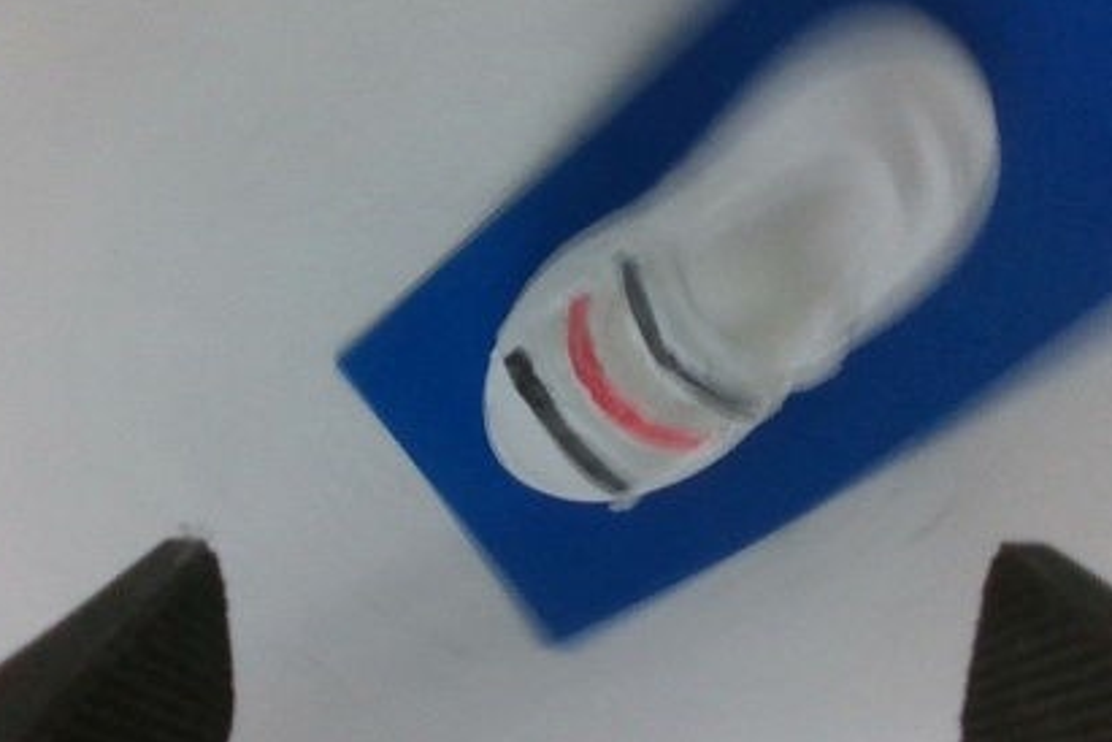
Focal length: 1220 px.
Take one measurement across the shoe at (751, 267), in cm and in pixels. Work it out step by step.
True size ≈ 12.9 cm
Edge pixels: (507, 467), (983, 78)
Apparent size = √((983 - 507)² + (467 - 78)²) = 615 px
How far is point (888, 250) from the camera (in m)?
0.24
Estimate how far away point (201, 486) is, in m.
0.34
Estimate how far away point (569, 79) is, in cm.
27.4
